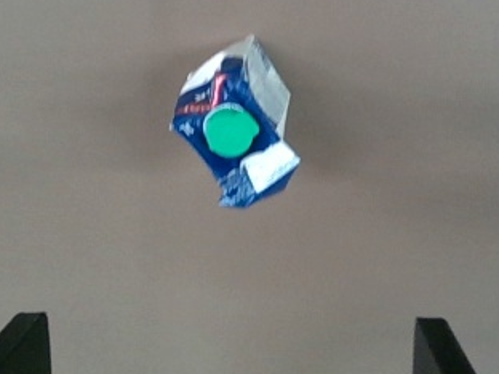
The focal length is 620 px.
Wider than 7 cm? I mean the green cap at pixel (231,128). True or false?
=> False
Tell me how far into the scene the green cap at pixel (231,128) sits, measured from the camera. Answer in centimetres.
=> 40 cm
